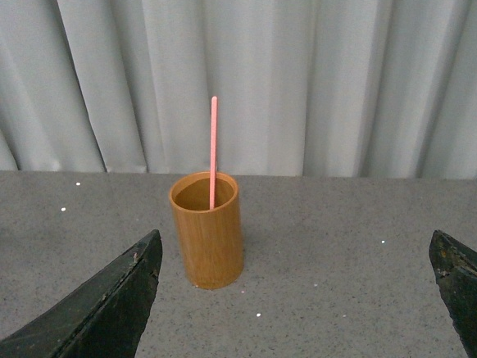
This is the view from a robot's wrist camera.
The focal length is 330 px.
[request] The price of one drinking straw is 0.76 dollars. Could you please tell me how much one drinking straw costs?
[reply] 0.76 dollars
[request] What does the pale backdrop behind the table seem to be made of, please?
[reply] It seems to be made of fabric hanging in folds.
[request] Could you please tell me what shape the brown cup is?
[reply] The cup is roughly cylindrical, with a round opening at the top.
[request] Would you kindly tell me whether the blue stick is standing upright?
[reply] It is upright, but pink, not blue.
[request] How far does the hand have to reach forward to get level with the holder seen at (206,230) in millimeters? Digits only.
[reply] 203
[request] Test item: indicate whether the holder seen at (206,230) is located left or right of the gripper.
[reply] left
